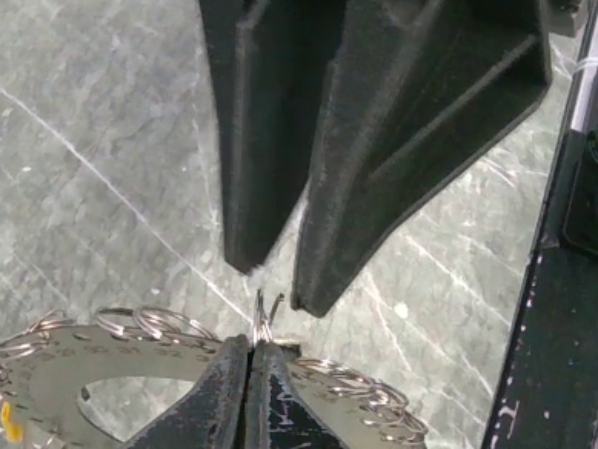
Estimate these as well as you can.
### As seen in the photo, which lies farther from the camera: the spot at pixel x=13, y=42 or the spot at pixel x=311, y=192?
spot at pixel x=13, y=42

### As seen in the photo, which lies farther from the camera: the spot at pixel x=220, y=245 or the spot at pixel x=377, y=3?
spot at pixel x=220, y=245

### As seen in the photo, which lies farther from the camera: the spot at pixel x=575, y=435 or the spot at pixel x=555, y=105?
spot at pixel x=555, y=105

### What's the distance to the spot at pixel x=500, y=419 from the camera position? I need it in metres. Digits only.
0.406

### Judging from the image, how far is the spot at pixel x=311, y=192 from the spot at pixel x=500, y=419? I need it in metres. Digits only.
0.319

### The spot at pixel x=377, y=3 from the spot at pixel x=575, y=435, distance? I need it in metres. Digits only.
0.369

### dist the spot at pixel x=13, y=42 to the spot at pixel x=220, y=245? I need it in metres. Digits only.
0.241

